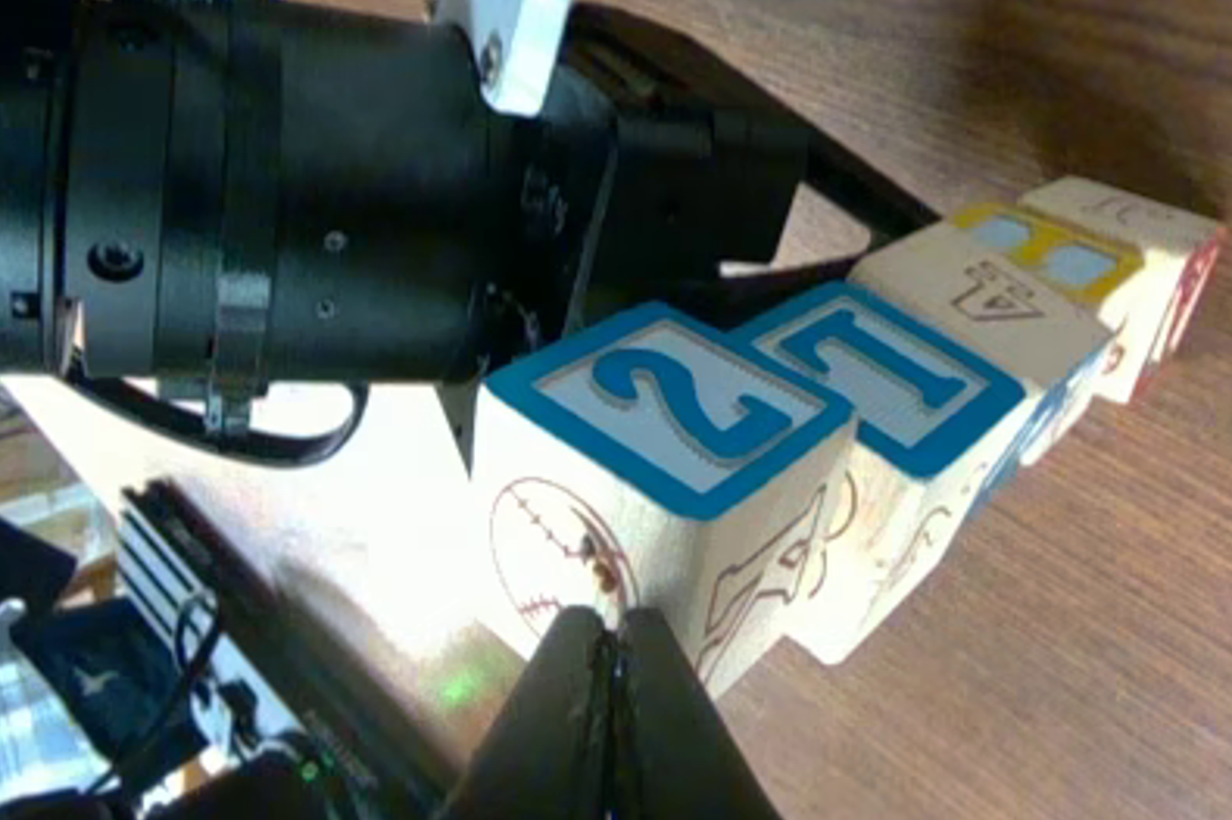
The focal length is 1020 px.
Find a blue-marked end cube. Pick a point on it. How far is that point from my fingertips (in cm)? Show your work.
Where the fingertips would meet: at (606, 658), depth ≈ 9.5 cm
Blue-marked end cube: at (662, 400), depth ≈ 10.5 cm
Forward = object depth − fingertip depth = 10.5 − 9.5 = 1.0 cm
Right of the fingertips ≈ 0.6 cm
Down from the fingertips ≈ -2.3 cm
Total distance = √(forward² + right² + down²) = √(1.0² + 0.6² + (-2.3)²) = 2.6 cm
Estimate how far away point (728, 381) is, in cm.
11.1
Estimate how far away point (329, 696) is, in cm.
42.7
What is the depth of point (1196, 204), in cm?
19.2
